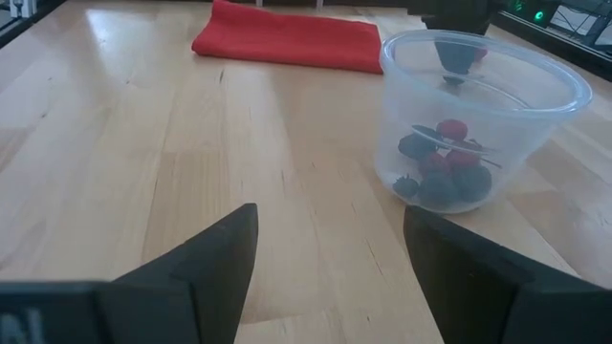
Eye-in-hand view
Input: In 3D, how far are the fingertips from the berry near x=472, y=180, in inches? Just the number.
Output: 4.6
